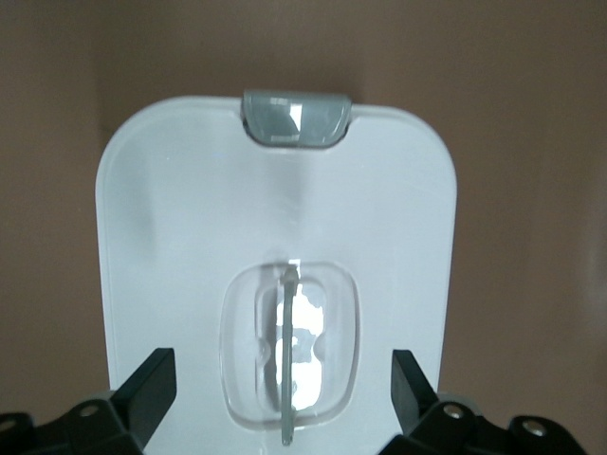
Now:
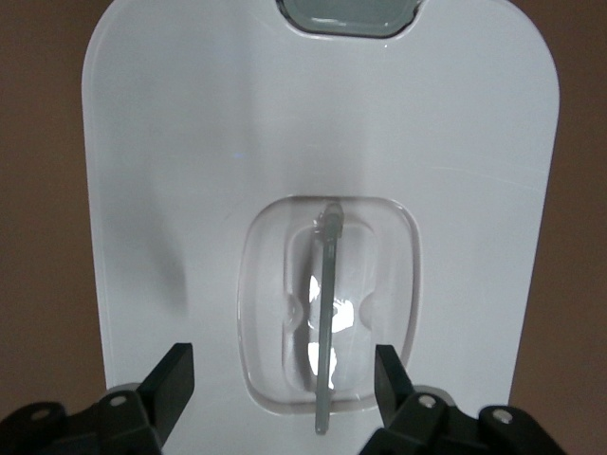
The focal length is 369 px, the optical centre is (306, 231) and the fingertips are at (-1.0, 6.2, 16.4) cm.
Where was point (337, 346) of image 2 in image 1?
[297, 374]
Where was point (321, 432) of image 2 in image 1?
[286, 444]
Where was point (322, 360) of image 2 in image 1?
[285, 385]
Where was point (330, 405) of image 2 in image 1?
[294, 421]
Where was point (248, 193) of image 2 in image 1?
[226, 264]
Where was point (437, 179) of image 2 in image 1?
[369, 246]
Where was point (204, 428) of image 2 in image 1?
[192, 445]
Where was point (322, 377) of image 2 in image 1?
[286, 399]
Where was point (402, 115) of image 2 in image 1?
[340, 201]
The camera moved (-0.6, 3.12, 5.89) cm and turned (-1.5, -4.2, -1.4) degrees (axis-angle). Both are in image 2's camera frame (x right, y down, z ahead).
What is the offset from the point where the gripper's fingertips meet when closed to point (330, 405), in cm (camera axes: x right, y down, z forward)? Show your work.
Match in image 1: (294, 421)
Lens distortion: small
With the camera's turn undone = (294, 421) rotated by (1.5, 4.2, 1.4) degrees = (317, 409)
Shift in x = 317 − 330 = -13 px
Pixels from centre = 317 − 306 = 11 px
Depth = (focal length × move right − pixels from centre × move ahead) / shift = (369 × (-0.6) − 11 × 5.89) / (-13) = (-221.4 − 64.79) / (-13) = -286.19 / (-13) = 22.0 cm
Right of the camera = (x − centre x) × depth / focal length = (330 − 306) × 22.0 / 369 = 1.4 cm
Down from the camera = (y − centre y) × depth / focal length = (405 − 231) × 22.0 / 369 = 10.4 cm
Offset = (right, down, depth) − fingertips = (1.4, 10.4, 22.0) − (-1.0, 6.2, 16.4) = (2.4, 4.2, 5.6) cm
Between the fingers? no
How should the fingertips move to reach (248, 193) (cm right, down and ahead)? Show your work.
Match in image 1: (226, 264)
Lens distortion: small
With the camera's turn undone = (226, 264) rotated by (1.5, 4.2, 1.4) degrees = (253, 252)
Shift in y = 252 − 193 = 59 px
Pixels from centre = 252 − 231 = 21 px
Depth = (focal length × move down − pixels from centre × move ahead) / shift = (369 × 3.12 − 21 × 5.89) / 59 = (1151.28 − 123.69) / 59 = 1027.59 / 59 = 17.4 cm
Right of the camera = (x − centre x) × depth / focal length = (248 − 306) × 17.4 / 369 = -2.7 cm
Down from the camera = (y − centre y) × depth / focal length = (193 − 231) × 17.4 / 369 = -1.8 cm
Offset = (right, down, depth) − fingertips = (-2.7, -1.8, 17.4) − (-1.0, 6.2, 16.4) = (-1.7, -8.0, 1.0) cm
Between the fingers? no
